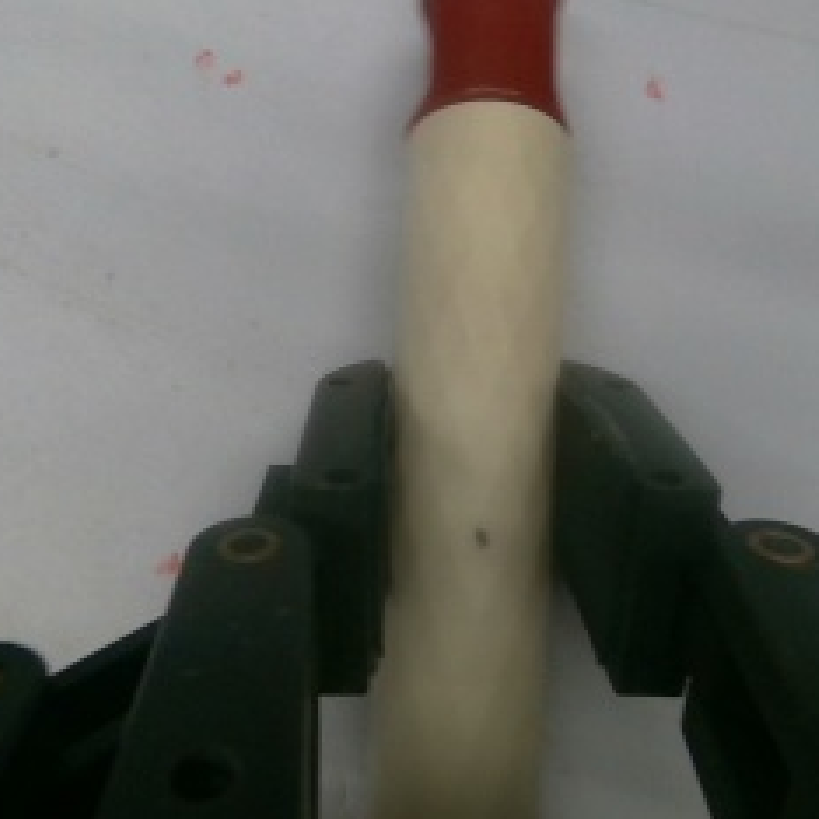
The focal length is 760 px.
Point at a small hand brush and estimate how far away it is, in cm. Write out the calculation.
Pixel: (474, 390)
Edges: (396, 402), (550, 409)
Apparent span = sqrt((550 - 396)^2 + (409 - 402)^2) = 154 px
Actual span: about 1.8 cm
Distance = focal length * actual span / apparent span = 760 * 1.8 / 154 = 8.9 cm
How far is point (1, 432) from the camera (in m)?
0.114
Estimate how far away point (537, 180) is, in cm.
9.3
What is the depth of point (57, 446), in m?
0.113
